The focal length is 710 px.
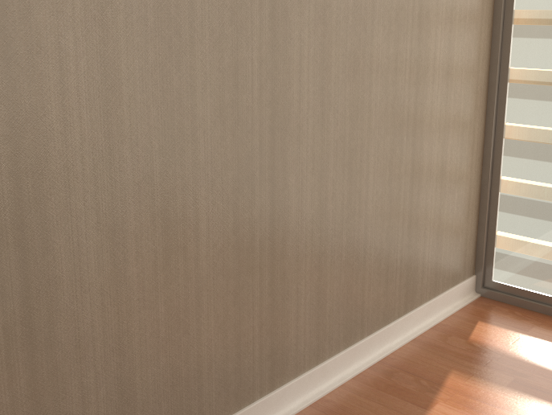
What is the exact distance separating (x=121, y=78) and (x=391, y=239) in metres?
1.72

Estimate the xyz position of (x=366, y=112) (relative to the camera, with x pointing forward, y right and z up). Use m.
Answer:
(3.03, 0.39, 0.40)

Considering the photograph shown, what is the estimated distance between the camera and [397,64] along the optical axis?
314 cm

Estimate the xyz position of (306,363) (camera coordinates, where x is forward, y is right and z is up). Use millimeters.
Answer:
(3031, 130, -659)

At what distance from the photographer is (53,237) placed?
6.57ft

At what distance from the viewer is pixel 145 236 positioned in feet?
7.38

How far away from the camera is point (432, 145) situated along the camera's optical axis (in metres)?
3.50

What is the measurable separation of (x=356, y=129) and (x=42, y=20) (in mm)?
1489

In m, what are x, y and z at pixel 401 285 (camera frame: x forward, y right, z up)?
(3.52, 0.62, -0.39)

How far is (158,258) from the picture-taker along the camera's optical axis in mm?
2306

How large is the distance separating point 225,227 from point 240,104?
1.42 ft

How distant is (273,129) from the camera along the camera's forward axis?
260 centimetres

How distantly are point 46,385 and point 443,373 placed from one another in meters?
1.87

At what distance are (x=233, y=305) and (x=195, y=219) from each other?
1.32 feet

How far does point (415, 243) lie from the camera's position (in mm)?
3551

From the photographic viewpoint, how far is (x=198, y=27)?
2.25 metres

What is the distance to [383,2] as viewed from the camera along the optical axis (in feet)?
9.76

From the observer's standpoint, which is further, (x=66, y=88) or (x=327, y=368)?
(x=327, y=368)

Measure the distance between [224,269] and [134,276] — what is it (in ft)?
1.30

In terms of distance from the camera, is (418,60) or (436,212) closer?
(418,60)

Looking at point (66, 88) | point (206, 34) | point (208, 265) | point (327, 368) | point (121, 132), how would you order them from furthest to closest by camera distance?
point (327, 368) → point (208, 265) → point (206, 34) → point (121, 132) → point (66, 88)

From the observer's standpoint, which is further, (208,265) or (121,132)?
(208,265)

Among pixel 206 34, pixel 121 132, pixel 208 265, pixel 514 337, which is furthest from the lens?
pixel 514 337
